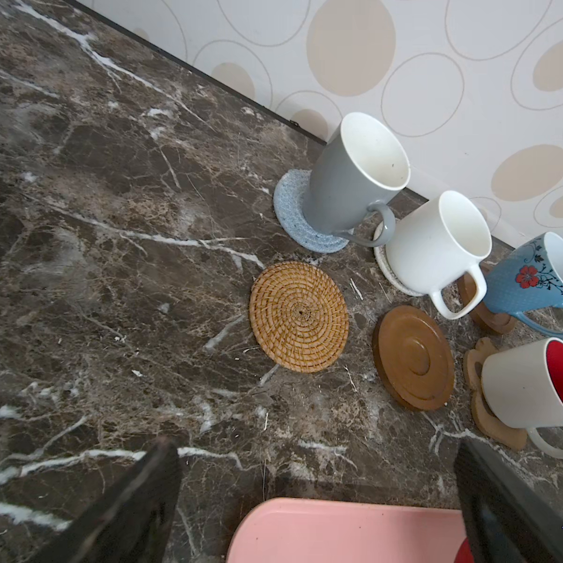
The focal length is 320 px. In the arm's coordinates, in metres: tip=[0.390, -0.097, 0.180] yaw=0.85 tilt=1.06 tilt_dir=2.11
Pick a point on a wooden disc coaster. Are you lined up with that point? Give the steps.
Wooden disc coaster: pixel (511, 437)
Where the gripper would land, going straight down: (201, 470)
Gap right in the image ≈ 0.355 m
Gap up in the image ≈ 0.029 m
Image right, in the arm's axes = (cos(yaw), sin(yaw)) = (cos(0.85), sin(0.85)) = (0.660, 0.751)
Image up, in the arm's axes = (-sin(yaw), cos(yaw)) = (-0.751, 0.660)
Move = gap right × image right + gap up × image up = 0.355 × (0.660, 0.751) + 0.029 × (-0.751, 0.660) = (0.213, 0.286) m
Target = tip + move = (0.390, -0.097) + (0.213, 0.286) = (0.603, 0.189) m
Length of the move = √(0.213² + 0.286²) = 0.357 m
Lined up (within 0.02 m)? 0.357 ≥ 0.02, so no
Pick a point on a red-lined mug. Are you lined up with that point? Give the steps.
Red-lined mug: pixel (536, 382)
Where the gripper would land, going straight down: (201, 470)
Gap right in the image ≈ 0.311 m
Gap up in the image ≈ 0.072 m
Image right, in the arm's axes = (cos(yaw), sin(yaw)) = (cos(0.85), sin(0.85)) = (0.660, 0.751)
Image up, in the arm's axes = (-sin(yaw), cos(yaw)) = (-0.751, 0.660)
Move = gap right × image right + gap up × image up = 0.311 × (0.660, 0.751) + 0.072 × (-0.751, 0.660) = (0.151, 0.281) m
Target = tip + move = (0.390, -0.097) + (0.151, 0.281) = (0.541, 0.184) m
Length of the move = √(0.151² + 0.281²) = 0.319 m
Lined up (within 0.02 m)? 0.319 ≥ 0.02, so no
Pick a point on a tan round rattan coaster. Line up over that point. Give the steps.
Tan round rattan coaster: pixel (299, 309)
Where the gripper would land, going straight down: (201, 470)
Gap right in the image ≈ 0.069 m
Gap up in the image ≈ 0.127 m
Image right, in the arm's axes = (cos(yaw), sin(yaw)) = (cos(0.85), sin(0.85)) = (0.660, 0.751)
Image up, in the arm's axes = (-sin(yaw), cos(yaw)) = (-0.751, 0.660)
Move = gap right × image right + gap up × image up = 0.069 × (0.660, 0.751) + 0.127 × (-0.751, 0.660) = (-0.050, 0.136) m
Target = tip + move = (0.390, -0.097) + (-0.050, 0.136) = (0.340, 0.039) m
Length of the move = √((-0.050)² + 0.136²) = 0.145 m
Lined up already (within 0.02 m)? 0.145 ≥ 0.02, so no
